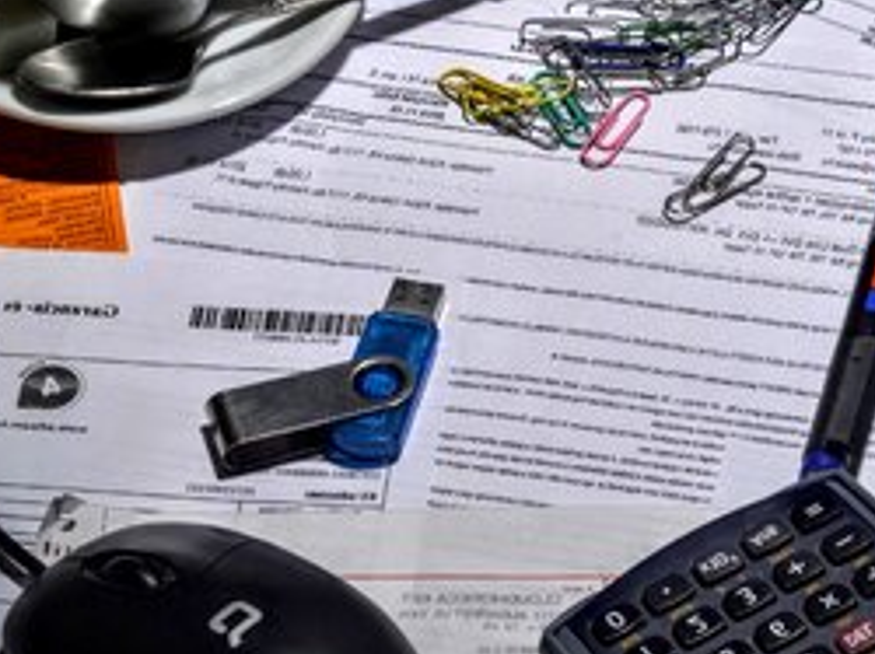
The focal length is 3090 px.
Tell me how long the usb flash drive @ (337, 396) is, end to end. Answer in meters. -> 0.060 meters
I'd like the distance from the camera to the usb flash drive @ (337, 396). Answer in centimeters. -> 71.1 centimeters
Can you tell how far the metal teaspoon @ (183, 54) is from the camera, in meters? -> 0.762 meters
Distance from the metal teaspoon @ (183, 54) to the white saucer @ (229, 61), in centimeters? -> 1.2 centimeters
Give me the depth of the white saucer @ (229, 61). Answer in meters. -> 0.766 meters
